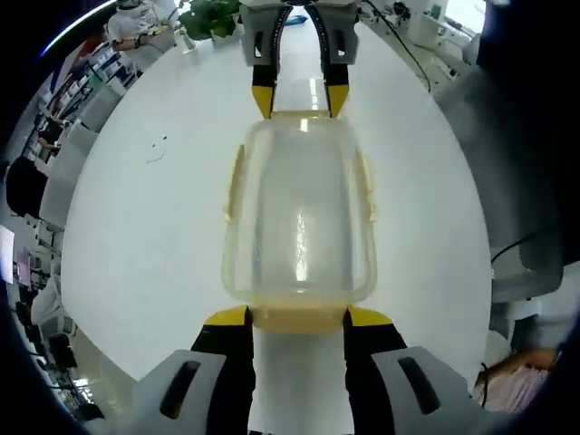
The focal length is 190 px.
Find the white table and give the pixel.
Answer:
[136,227]

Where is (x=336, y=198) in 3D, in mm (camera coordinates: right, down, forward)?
(44, -20, 206)

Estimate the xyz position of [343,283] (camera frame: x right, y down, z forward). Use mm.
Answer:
(47, 66, 180)

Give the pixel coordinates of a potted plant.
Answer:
[213,16]

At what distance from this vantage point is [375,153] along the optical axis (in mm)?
252

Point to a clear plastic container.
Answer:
(299, 217)

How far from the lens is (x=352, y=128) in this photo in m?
0.271

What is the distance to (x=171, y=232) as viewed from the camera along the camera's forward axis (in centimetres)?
24.3

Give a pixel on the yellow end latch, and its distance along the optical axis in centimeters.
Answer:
(299, 321), 11.2 centimeters

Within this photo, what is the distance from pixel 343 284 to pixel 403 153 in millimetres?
214

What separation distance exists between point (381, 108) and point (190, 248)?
386mm

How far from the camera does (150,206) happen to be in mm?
263

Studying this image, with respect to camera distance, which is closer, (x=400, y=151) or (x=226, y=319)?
(x=226, y=319)

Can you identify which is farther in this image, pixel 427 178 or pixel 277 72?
pixel 427 178

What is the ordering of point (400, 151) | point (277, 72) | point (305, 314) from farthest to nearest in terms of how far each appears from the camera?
point (400, 151) > point (277, 72) > point (305, 314)

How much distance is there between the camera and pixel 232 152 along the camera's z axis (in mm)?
275

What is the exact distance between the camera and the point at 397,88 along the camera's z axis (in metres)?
0.303

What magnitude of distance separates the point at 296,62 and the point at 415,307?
532 mm

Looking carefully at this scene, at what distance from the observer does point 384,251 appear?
21.0 cm

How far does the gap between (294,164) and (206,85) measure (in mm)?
379

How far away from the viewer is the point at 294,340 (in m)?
0.189
